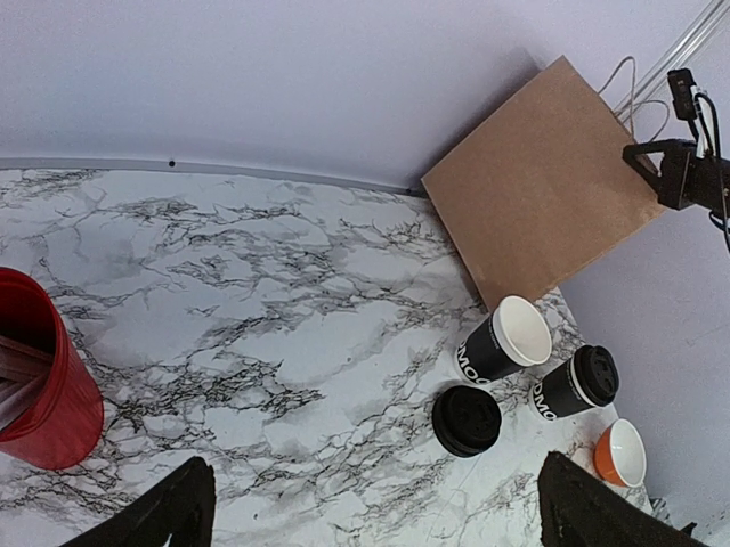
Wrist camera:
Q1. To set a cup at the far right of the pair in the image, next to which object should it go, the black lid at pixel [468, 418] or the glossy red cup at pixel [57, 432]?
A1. The black lid

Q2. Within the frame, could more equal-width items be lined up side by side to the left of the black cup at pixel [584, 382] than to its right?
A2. Yes

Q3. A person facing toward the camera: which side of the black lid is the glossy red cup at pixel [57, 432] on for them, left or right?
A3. Right

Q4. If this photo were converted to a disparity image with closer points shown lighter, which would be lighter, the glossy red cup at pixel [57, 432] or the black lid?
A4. The glossy red cup

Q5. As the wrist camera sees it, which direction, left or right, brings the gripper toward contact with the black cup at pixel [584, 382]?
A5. Right

